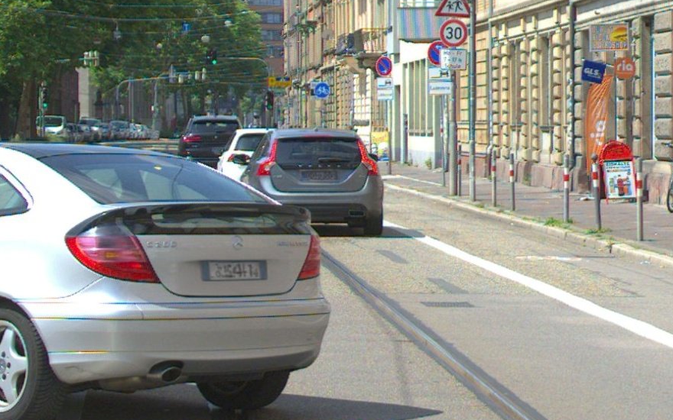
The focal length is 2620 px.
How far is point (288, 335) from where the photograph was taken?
12.7m

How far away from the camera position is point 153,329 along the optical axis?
12289 mm

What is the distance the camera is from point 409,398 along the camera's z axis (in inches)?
568

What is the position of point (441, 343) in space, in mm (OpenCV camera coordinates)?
(728, 918, 18160)

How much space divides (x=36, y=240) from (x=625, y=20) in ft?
126

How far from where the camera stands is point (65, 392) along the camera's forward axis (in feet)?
41.3

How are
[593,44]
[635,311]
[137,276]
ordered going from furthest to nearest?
[593,44] > [635,311] > [137,276]

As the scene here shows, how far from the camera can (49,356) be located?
12.7 m

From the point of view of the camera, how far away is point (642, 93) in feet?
159

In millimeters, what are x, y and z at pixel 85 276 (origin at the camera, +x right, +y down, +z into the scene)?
(-1179, 308, 12408)

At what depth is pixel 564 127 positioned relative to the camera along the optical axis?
59401 millimetres

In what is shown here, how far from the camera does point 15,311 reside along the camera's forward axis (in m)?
13.1

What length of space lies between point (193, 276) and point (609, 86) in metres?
41.5

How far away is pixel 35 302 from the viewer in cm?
1287

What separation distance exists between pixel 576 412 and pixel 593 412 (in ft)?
0.42

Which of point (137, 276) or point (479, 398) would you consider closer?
point (137, 276)

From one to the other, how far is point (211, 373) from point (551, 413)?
84.5 inches

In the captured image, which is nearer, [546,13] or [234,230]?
[234,230]

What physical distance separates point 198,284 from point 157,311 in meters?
0.25

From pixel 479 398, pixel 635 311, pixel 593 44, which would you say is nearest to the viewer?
pixel 479 398

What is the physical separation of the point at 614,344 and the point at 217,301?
607 cm

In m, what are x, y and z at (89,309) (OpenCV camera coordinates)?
(-1.16, 0.47, 12.42)

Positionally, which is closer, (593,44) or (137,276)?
(137,276)
